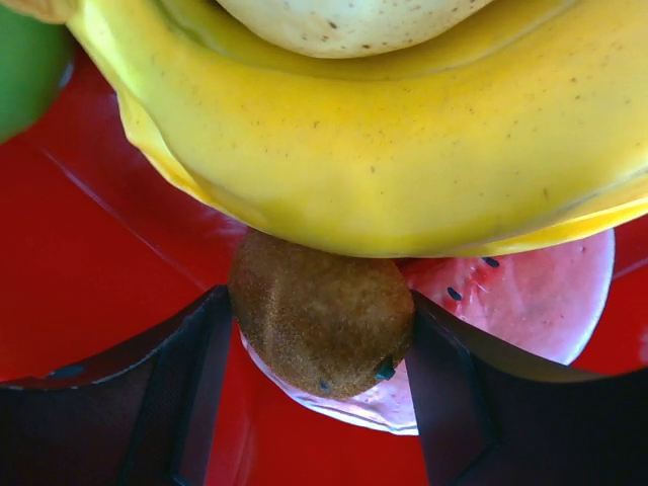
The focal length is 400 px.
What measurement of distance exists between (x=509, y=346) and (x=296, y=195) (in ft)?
0.19

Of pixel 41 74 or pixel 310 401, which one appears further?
pixel 310 401

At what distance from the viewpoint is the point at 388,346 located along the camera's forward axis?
0.381 feet

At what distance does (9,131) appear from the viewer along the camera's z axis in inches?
4.12

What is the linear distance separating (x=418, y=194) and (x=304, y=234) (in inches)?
1.05

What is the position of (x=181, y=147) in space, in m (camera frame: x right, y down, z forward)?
(-0.030, -0.021, 0.084)

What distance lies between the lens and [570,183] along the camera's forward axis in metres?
0.07

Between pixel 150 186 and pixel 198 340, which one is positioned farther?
pixel 150 186

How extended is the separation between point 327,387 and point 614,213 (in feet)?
0.28

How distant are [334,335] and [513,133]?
71 millimetres

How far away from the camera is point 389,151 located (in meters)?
0.08

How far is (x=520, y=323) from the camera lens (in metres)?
0.14

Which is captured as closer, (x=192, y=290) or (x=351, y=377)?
(x=351, y=377)

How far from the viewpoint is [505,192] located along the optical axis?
0.07 m

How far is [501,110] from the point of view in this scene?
0.07m

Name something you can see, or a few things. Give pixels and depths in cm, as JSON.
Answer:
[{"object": "watermelon slice", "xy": [527, 304], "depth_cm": 13.8}, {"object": "brown kiwi", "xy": [322, 322], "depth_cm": 11.6}]

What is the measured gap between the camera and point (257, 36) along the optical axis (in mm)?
79

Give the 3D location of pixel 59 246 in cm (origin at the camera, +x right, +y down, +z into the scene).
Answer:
(-9.2, 0.0, 13.7)
